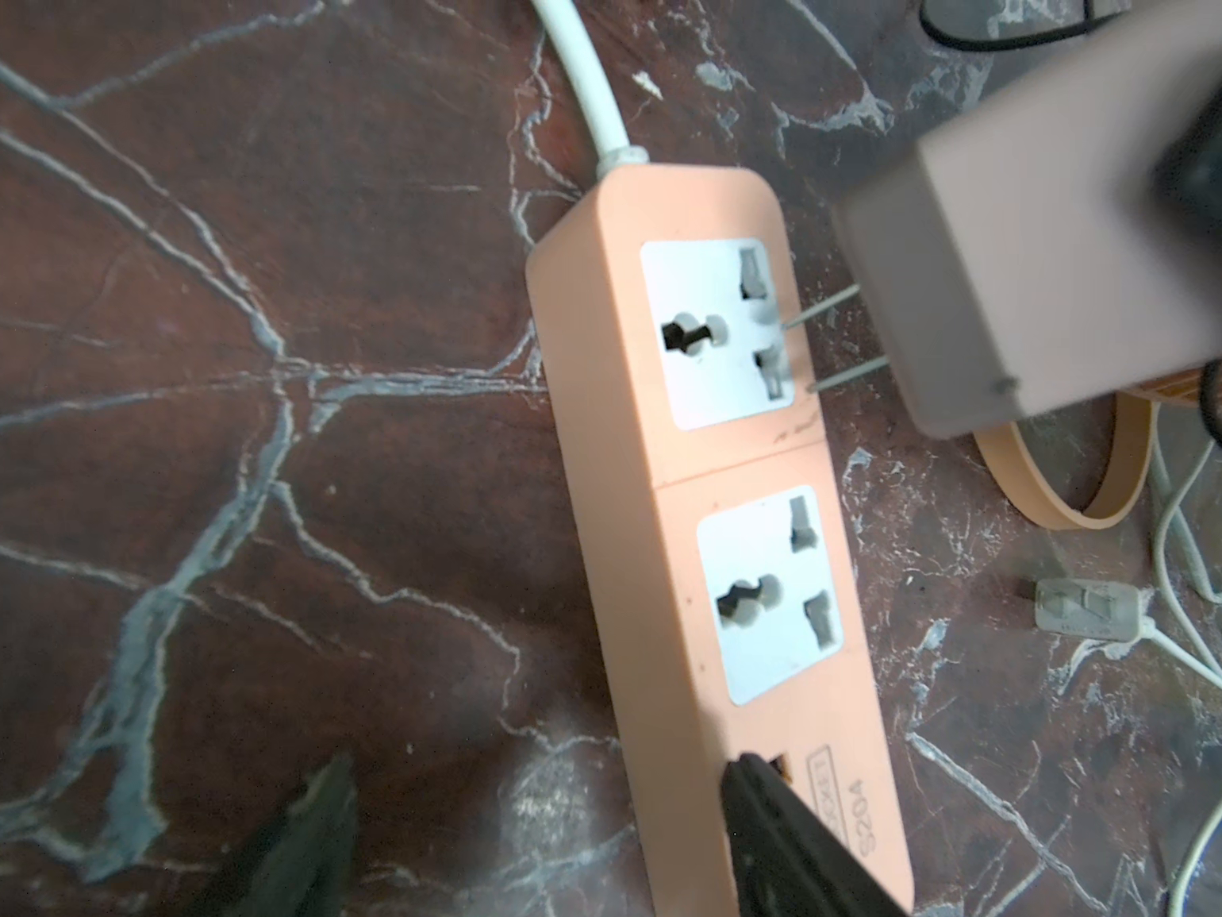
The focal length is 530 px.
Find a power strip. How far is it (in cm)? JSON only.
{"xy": [697, 461], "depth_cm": 10.2}
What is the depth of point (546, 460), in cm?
12.1
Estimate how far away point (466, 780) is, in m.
0.108
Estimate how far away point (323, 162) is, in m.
0.106
